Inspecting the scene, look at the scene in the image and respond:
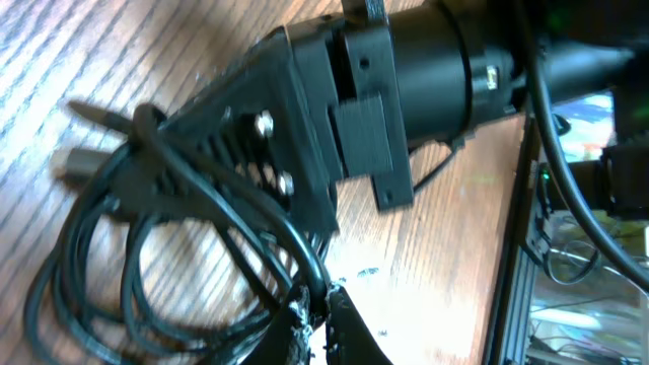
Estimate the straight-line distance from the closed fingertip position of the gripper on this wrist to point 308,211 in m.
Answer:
0.03

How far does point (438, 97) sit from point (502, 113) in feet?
0.10

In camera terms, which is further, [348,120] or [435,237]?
[435,237]

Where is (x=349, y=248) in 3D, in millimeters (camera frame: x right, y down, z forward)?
(18, 50, 251)

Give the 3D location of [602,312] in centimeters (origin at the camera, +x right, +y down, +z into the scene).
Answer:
(138.0, 64.3, 162.0)

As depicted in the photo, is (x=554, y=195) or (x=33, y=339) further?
(x=554, y=195)

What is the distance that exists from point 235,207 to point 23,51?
125mm

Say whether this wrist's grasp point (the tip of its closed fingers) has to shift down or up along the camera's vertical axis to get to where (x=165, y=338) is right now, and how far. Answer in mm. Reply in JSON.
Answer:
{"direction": "down", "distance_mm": 46}

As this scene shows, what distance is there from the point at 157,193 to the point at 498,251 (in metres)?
0.41

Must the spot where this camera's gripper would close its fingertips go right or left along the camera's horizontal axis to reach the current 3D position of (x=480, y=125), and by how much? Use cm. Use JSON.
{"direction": "right", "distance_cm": 6.3}

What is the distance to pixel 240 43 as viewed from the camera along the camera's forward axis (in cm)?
20.7

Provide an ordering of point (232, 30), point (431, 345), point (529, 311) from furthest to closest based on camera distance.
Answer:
point (529, 311), point (431, 345), point (232, 30)

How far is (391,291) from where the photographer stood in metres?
0.28

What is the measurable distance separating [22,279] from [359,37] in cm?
16.4

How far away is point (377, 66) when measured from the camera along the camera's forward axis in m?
0.09

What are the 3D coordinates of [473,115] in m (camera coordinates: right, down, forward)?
(0.056, -0.026, 0.125)

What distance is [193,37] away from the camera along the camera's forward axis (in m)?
0.19

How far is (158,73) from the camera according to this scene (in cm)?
17.6

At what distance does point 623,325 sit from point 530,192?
179.8 centimetres

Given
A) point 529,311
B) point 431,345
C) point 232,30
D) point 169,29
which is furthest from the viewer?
point 529,311

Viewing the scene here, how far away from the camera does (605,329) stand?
161.1 centimetres

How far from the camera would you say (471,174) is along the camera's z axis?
376 millimetres

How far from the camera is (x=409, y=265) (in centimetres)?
29.4

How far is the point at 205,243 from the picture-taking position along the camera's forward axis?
0.18 m

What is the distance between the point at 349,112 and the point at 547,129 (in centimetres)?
7.2

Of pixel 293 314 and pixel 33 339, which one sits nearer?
pixel 293 314

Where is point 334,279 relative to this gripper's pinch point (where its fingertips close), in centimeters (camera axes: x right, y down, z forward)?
(0.7, 3.6, 14.5)
